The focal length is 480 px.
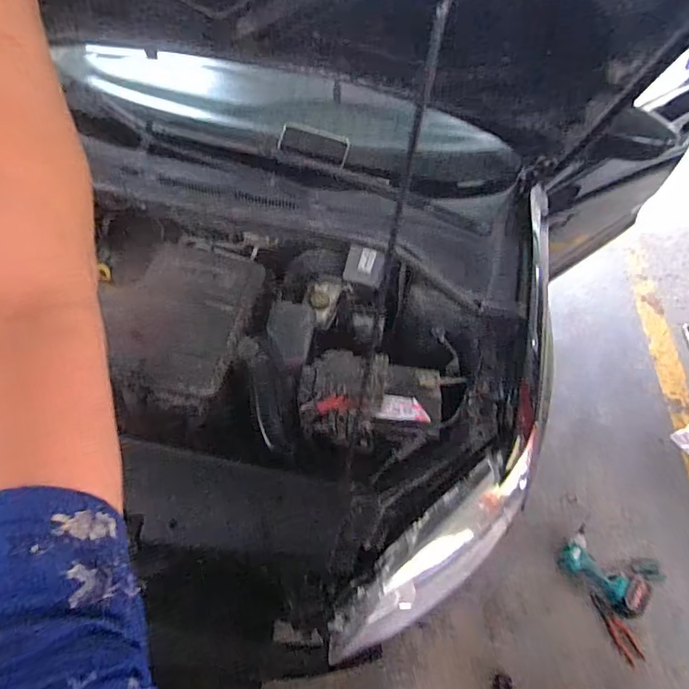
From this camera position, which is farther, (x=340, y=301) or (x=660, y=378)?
(x=660, y=378)

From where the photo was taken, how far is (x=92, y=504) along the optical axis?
0.724 feet

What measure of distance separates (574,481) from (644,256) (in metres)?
1.357

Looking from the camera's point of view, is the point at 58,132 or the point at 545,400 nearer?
the point at 58,132

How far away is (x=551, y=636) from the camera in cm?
140.2

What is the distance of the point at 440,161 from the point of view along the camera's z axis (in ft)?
3.596

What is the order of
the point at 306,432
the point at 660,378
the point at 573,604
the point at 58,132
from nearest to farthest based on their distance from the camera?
the point at 58,132 → the point at 306,432 → the point at 573,604 → the point at 660,378

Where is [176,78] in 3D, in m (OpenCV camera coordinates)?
(-0.487, -0.771, 1.405)

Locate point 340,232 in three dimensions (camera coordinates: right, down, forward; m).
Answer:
(-0.010, -0.259, 1.120)

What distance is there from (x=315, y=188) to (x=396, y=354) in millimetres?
458

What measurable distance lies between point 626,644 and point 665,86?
5.914ft

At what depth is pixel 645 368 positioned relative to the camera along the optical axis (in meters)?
2.026

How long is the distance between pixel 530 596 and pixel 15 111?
1649 millimetres

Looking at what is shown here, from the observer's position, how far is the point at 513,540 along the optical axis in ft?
4.941

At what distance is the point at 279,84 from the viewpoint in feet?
3.484

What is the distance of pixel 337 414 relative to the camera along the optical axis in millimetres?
935

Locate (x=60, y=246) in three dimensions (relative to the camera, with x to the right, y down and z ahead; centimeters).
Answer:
(-15.9, -5.5, 27.2)

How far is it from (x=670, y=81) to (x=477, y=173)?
1087mm

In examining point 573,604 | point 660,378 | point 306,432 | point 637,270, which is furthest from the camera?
point 637,270

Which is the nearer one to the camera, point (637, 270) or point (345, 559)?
point (345, 559)

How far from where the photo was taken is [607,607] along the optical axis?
1.446 metres

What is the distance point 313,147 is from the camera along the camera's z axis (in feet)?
3.799

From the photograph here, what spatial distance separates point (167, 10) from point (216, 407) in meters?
0.795
